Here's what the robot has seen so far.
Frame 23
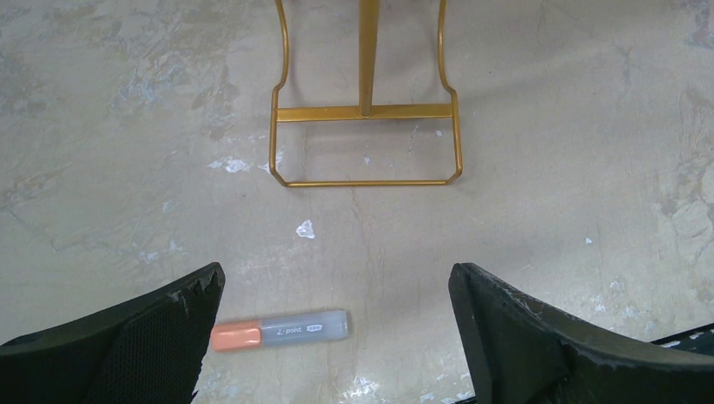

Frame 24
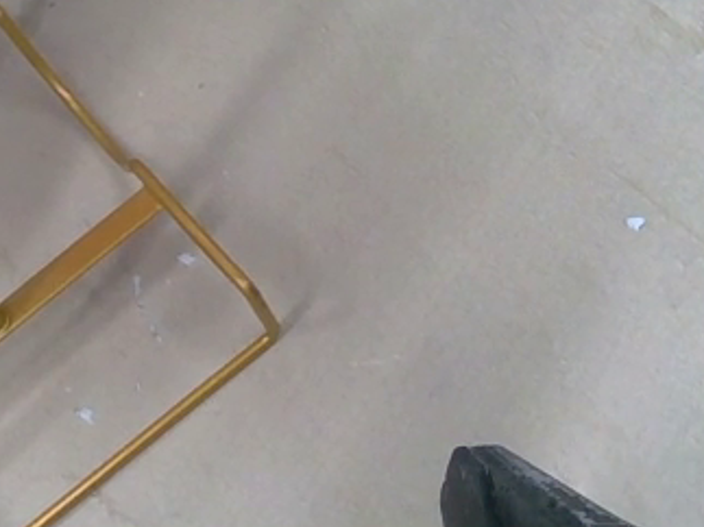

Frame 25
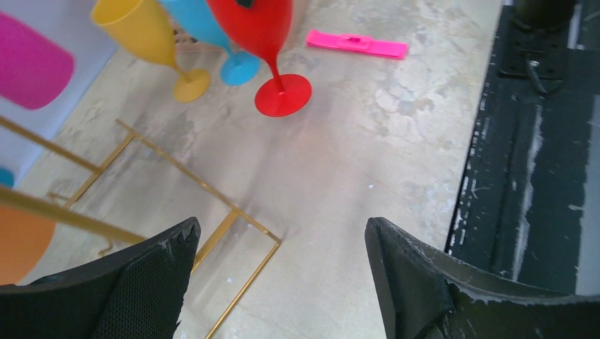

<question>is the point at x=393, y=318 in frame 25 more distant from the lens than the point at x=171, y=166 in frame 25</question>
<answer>No.</answer>
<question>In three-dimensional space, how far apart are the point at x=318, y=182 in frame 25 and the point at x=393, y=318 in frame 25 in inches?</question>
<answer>Roughly 11 inches in a straight line.</answer>
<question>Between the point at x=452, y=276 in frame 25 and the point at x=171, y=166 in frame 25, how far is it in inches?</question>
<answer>~18 inches</answer>
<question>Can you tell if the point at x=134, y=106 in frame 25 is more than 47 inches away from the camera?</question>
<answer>No.</answer>
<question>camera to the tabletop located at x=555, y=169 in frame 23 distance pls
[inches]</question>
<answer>The depth is 13 inches.</answer>
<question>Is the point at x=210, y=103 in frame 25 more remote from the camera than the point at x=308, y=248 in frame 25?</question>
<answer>Yes.</answer>
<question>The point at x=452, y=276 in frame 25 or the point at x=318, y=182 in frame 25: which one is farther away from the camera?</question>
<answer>The point at x=318, y=182 in frame 25 is the more distant one.</answer>
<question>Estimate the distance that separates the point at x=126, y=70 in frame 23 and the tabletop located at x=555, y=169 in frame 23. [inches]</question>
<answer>Somewhere around 17 inches.</answer>
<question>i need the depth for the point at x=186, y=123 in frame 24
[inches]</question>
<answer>I'd estimate 15 inches.</answer>
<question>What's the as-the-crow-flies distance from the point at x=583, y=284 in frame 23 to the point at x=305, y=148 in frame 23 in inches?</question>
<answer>Somewhere around 11 inches.</answer>
